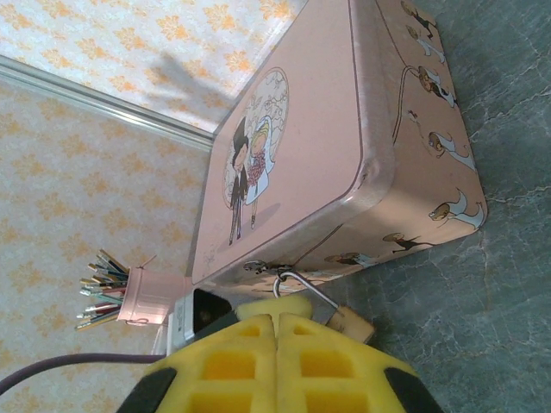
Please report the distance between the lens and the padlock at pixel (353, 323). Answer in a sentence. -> The padlock at pixel (353, 323) lies at roughly 20.8 cm from the camera.
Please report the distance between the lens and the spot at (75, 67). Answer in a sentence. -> The spot at (75, 67) lies at roughly 70.0 cm from the camera.
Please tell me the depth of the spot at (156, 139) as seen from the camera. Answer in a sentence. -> In this image, the depth of the spot at (156, 139) is roughly 82.9 cm.
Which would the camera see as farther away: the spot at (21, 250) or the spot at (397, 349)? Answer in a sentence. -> From the camera's viewpoint, the farther of the spot at (21, 250) and the spot at (397, 349) is the spot at (21, 250).
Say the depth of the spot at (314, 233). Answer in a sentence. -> From the lens, the spot at (314, 233) is about 17.9 cm away.
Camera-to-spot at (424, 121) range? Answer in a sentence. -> From the lens, the spot at (424, 121) is about 16.9 cm away.
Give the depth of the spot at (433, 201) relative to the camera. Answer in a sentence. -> The range from the camera to the spot at (433, 201) is 15.3 cm.
